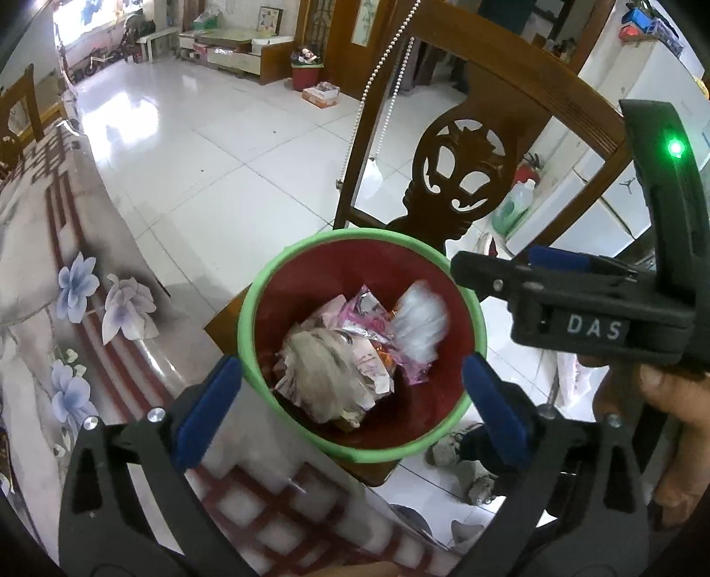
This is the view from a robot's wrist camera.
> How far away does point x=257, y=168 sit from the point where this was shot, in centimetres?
About 126.3 centimetres.
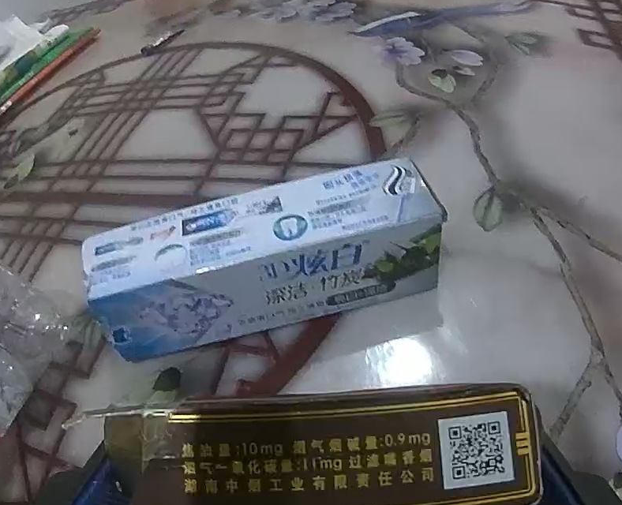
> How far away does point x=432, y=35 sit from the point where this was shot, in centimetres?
About 38.0 centimetres.
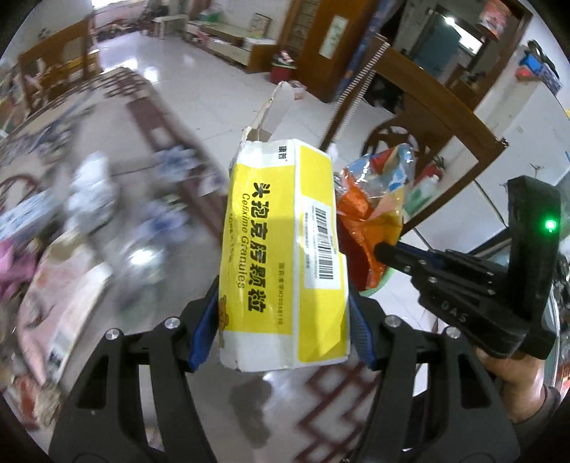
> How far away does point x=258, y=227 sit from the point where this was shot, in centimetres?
About 9.8 centimetres.
